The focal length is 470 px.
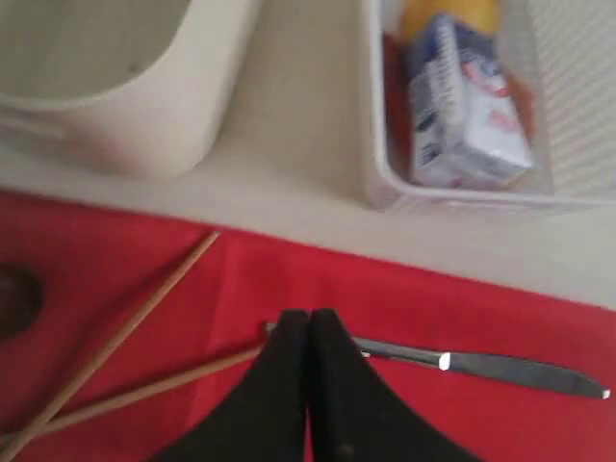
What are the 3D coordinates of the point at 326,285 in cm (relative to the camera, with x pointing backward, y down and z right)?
(-29.7, 4.6, 1.3)

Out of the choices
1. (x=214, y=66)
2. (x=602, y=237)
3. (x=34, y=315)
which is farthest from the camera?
(x=602, y=237)

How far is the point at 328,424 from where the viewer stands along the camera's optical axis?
0.239 feet

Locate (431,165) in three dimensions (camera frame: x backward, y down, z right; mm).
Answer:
(-244, -24, 65)

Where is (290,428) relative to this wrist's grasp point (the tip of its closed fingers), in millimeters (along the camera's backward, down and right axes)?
(52, -3, -4)

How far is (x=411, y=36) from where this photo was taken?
30.7 centimetres

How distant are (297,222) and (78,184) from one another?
143mm

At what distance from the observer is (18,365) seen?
0.906 ft

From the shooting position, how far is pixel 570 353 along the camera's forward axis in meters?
0.296

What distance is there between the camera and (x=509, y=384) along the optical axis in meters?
0.292

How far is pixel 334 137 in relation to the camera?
327 mm

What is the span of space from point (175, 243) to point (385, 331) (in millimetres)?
141

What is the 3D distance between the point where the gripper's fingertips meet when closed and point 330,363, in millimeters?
32

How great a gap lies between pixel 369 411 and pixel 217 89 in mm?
227

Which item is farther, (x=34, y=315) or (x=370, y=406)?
(x=34, y=315)

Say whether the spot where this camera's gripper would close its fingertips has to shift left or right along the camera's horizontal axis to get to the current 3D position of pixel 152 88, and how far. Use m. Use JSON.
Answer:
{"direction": "left", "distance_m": 0.062}

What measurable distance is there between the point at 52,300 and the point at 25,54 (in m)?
0.170

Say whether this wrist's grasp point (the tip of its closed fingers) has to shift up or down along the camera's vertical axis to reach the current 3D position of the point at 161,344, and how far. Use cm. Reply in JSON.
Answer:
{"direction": "down", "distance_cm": 4.5}

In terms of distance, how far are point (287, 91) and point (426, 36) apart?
0.337ft

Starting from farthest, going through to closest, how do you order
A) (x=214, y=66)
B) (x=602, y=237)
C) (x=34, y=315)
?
(x=602, y=237) > (x=34, y=315) > (x=214, y=66)

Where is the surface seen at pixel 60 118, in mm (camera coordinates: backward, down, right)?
(-187, -36, -96)

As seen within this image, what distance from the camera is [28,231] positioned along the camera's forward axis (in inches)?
11.57

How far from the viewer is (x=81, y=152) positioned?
257 mm

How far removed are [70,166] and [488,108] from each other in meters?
0.255

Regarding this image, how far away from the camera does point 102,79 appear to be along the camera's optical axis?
1.068 ft

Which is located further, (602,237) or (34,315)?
(602,237)

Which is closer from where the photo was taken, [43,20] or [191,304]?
[191,304]
